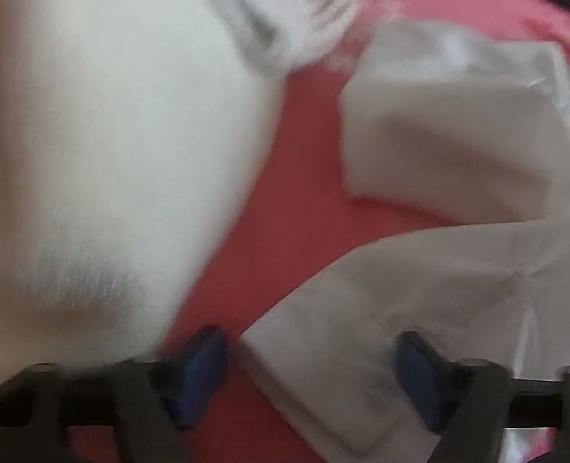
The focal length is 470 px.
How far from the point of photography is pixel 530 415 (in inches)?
3.11

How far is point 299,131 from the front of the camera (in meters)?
0.224

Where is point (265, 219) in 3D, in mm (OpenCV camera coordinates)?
(-8, -5, 189)

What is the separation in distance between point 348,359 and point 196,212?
2.41 inches

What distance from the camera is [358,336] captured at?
13.8 cm

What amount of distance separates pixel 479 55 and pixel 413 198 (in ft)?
0.455

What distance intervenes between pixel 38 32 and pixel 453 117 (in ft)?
0.491

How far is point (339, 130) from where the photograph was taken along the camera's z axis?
23.2 cm

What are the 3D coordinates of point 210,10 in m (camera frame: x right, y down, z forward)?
(-0.027, -0.078, 0.154)

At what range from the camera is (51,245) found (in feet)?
0.275

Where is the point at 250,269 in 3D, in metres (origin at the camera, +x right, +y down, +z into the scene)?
(-0.012, 0.014, 0.174)

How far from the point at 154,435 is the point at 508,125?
161mm

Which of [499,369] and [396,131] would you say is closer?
[499,369]

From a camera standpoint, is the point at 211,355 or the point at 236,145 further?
the point at 236,145

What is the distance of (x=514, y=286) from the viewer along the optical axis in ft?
0.423

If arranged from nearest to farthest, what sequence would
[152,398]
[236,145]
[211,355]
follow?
[152,398], [211,355], [236,145]

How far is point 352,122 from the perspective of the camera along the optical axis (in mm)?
199

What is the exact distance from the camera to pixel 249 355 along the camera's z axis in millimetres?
147

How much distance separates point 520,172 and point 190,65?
123mm

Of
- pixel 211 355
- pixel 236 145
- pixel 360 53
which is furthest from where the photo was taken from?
pixel 360 53

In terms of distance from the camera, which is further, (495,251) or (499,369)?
(495,251)

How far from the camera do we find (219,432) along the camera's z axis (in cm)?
13.5

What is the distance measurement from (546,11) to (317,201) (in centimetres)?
52.1
